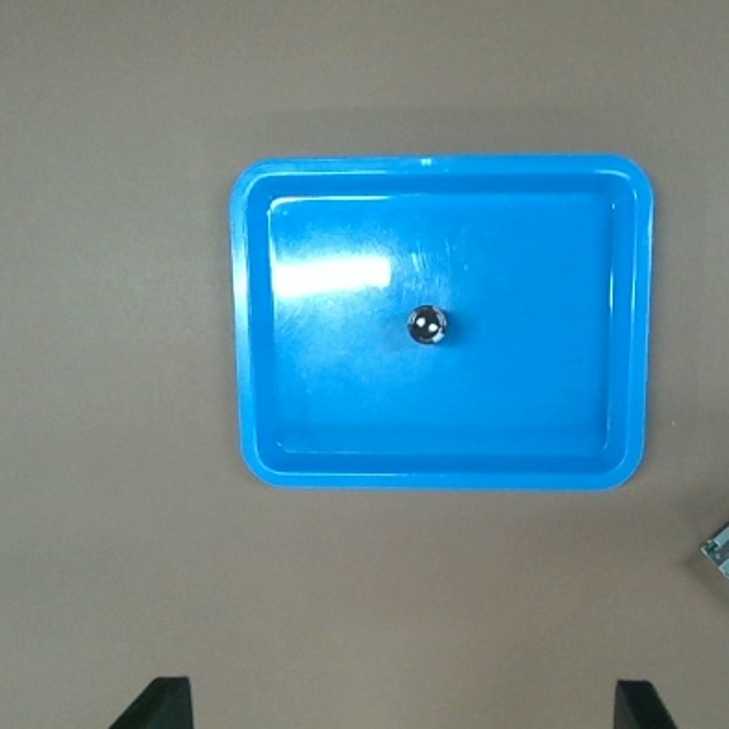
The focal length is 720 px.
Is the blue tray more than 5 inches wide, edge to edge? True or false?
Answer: True.
